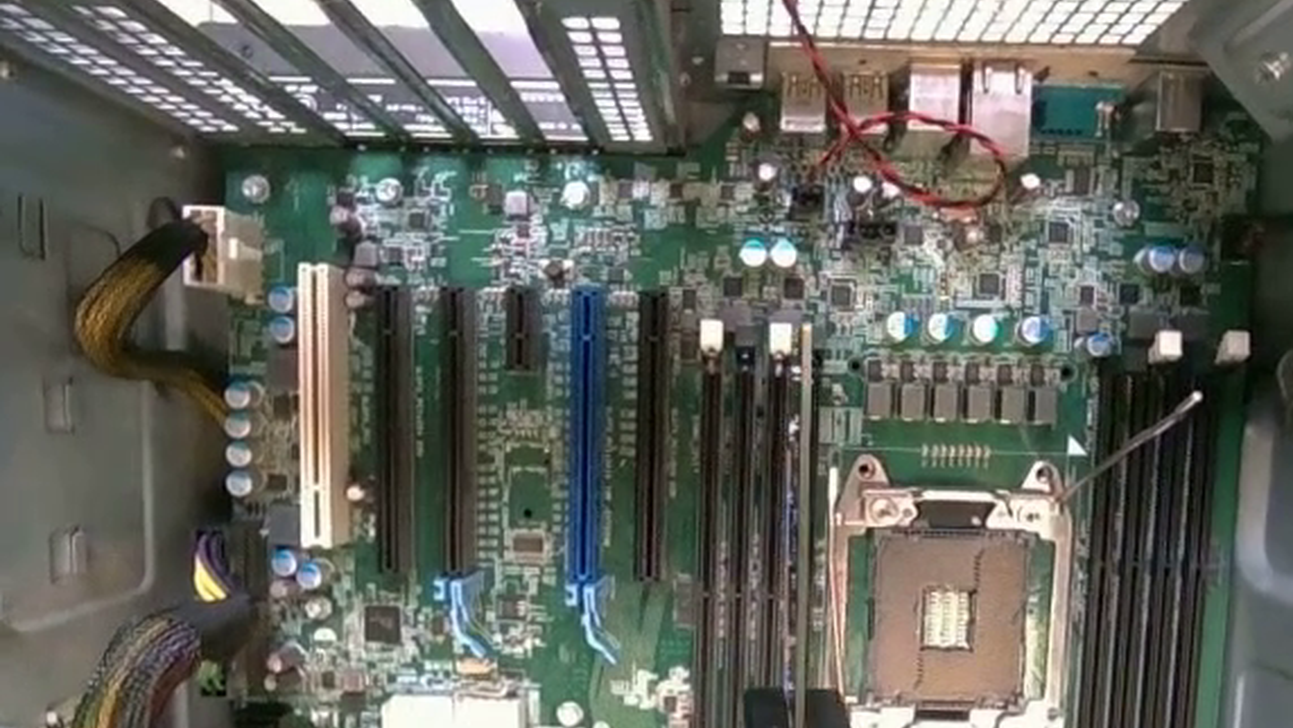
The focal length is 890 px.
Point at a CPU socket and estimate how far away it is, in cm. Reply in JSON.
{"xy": [950, 600], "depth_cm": 28.4}
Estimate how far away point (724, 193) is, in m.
0.274
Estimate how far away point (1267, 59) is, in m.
0.205
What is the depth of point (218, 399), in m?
0.276
